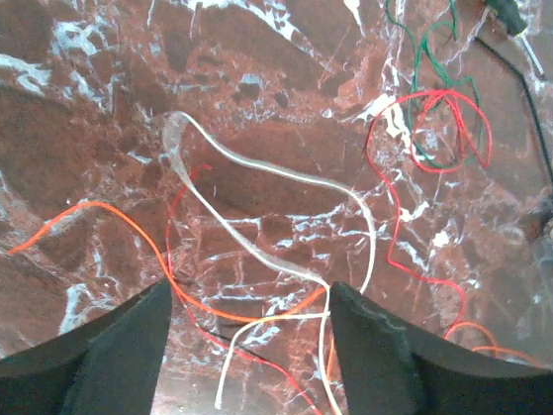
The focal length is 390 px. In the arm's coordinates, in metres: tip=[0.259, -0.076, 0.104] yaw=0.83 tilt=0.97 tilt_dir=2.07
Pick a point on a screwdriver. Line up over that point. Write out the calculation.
Screwdriver: at (508, 20)
Spot straight below the gripper: (168, 269)
Gap right in the image ≈ 0.358 m
Gap up in the image ≈ 0.250 m
Image right, in the arm's axes = (cos(yaw), sin(yaw)) = (cos(0.83), sin(0.83)) = (0.675, 0.738)
Image up, in the arm's axes = (-sin(yaw), cos(yaw)) = (-0.738, 0.675)
Move = gap right × image right + gap up × image up = 0.358 × (0.675, 0.738) + 0.250 × (-0.738, 0.675) = (0.057, 0.433) m
New position = tip + move = (0.259, -0.076) + (0.057, 0.433) = (0.316, 0.357) m
Distance to move = √(0.057² + 0.433²) = 0.437 m
Already lined up (within 0.02 m)? 0.437 ≥ 0.02, so no
